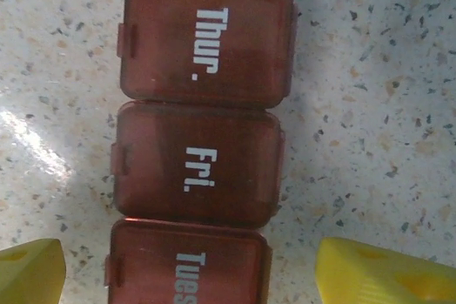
Along the gripper's own axes, the containers at (201,165) is offset from the fingertips by 0.3 centimetres to the right, 2.4 centimetres up and 0.8 centimetres forward.
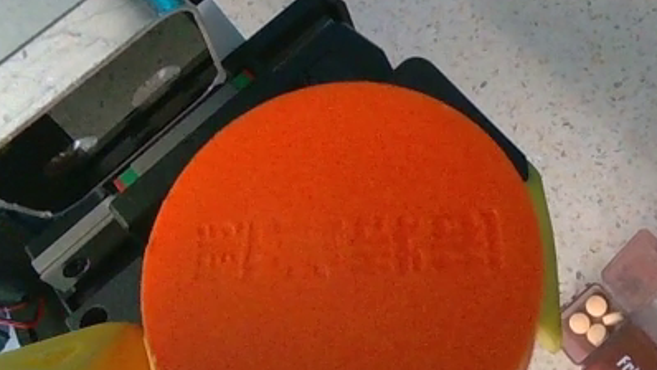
Along the gripper's own axes, the cap is offset from the fingertips by 0.8 centimetres to the left, 2.2 centimetres up and 0.9 centimetres back.
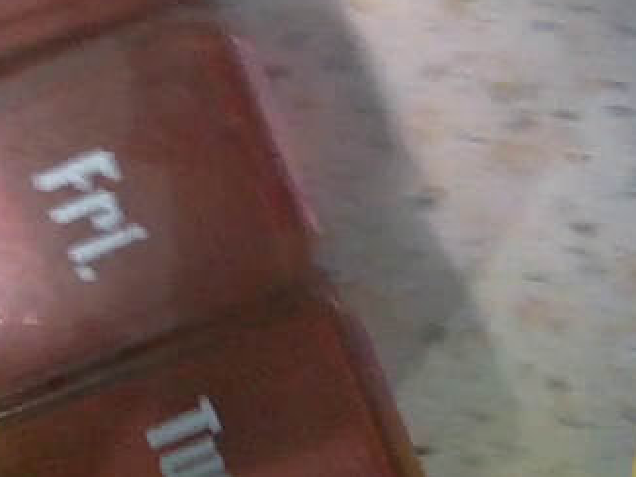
Along the gripper's own axes, the maroon containers at (81,216) is offset from the fingertips by 2.5 centimetres to the left, 3.8 centimetres up and 0.5 centimetres back.
